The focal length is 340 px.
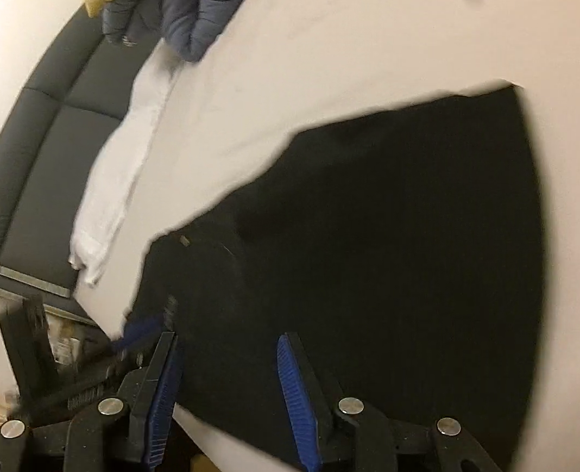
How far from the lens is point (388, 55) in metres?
0.352

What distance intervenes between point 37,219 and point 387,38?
6.079 ft

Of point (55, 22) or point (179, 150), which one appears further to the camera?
point (55, 22)

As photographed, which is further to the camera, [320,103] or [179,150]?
[179,150]

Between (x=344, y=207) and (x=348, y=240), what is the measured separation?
0.032 m

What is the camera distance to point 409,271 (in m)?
0.250

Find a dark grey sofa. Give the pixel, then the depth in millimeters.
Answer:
(46, 167), 1532 millimeters

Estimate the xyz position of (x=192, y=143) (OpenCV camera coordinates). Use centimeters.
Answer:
(-23.3, -23.1, 79.5)

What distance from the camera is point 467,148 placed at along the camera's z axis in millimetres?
241

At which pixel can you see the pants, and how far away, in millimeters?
(373,286), 271 millimeters

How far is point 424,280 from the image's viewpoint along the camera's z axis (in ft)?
0.777

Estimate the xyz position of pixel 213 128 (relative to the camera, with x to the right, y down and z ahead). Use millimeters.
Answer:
(-162, -239, 714)

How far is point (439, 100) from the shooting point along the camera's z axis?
27.5 cm

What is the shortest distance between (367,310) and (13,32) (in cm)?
267.2

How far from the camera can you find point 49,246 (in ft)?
4.884

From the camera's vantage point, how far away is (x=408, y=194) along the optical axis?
0.272 m

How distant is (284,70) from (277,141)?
0.166 meters

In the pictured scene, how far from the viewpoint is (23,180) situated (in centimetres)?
144.8

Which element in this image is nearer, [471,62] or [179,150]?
[471,62]
